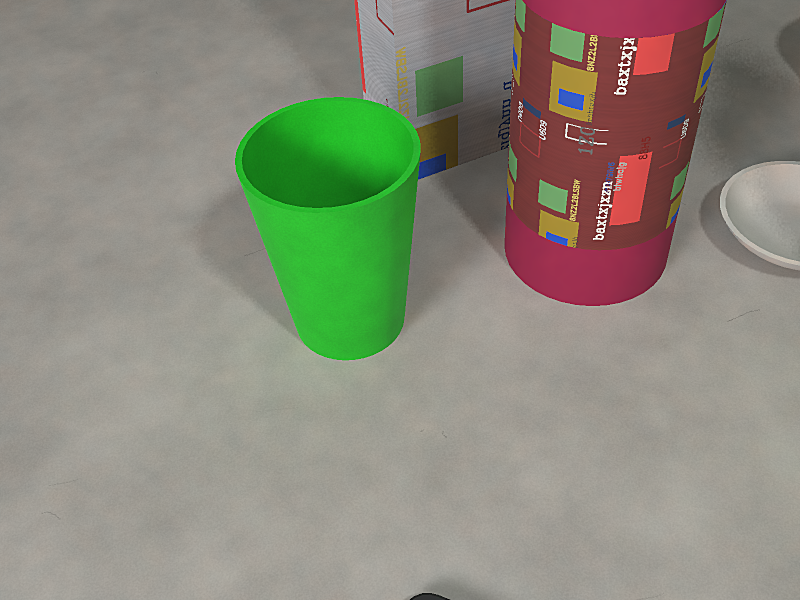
Now find how far pixel (411, 29) is from pixel (382, 282).
(A) 5.7 inches
(B) 2.8 inches
(A) 5.7 inches
What's nearer the camera in this picture, pixel (369, 280) or pixel (411, 29)?
(A) pixel (411, 29)
(B) pixel (369, 280)
(B) pixel (369, 280)
the depth at the cup at (339, 246)?
(A) 15.1 inches
(B) 8.2 inches
(C) 2.4 inches
(D) 4.4 inches
(A) 15.1 inches
Say whether pixel (759, 178) sits closer to the lens than pixel (382, 282) does.
(A) Yes
(B) No
(B) No
How far from pixel (369, 280) is the cup at (339, 246)?
(A) 2.0 inches
(B) 1.2 inches
(C) 0.7 inches
(D) 3.6 inches
(B) 1.2 inches
Let me check the distance from pixel (759, 178) to pixel (16, 332).
(A) 7.9 inches
(B) 16.2 inches
(C) 33.4 inches
(B) 16.2 inches
How far do you reckon pixel (607, 208) is from pixel (327, 190)?
(A) 10.7 inches
(B) 5.3 inches
(C) 21.7 inches
(B) 5.3 inches
What's the distance from my viewpoint to pixel (607, 208)?
(A) 16.6 inches
(B) 36.3 inches
(C) 7.6 inches
(D) 3.5 inches
(A) 16.6 inches
